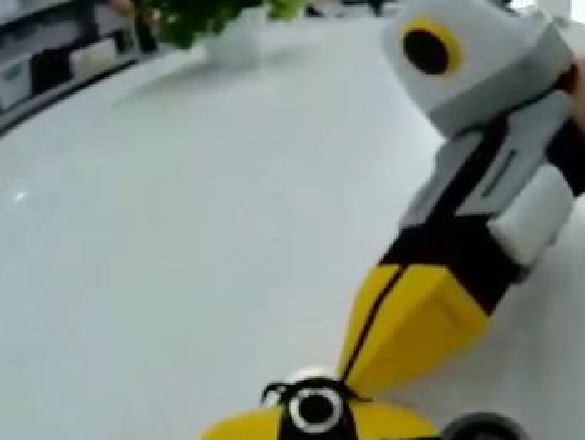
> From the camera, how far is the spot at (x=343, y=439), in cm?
Around 10.5 centimetres.
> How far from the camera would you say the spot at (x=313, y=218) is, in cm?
Around 24.8 centimetres.
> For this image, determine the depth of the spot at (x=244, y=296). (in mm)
Around 196 millimetres.
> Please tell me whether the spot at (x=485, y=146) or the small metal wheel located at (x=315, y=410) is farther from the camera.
The spot at (x=485, y=146).
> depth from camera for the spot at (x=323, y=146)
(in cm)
Around 33.9 centimetres.
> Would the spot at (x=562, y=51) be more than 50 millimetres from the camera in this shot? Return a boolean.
True
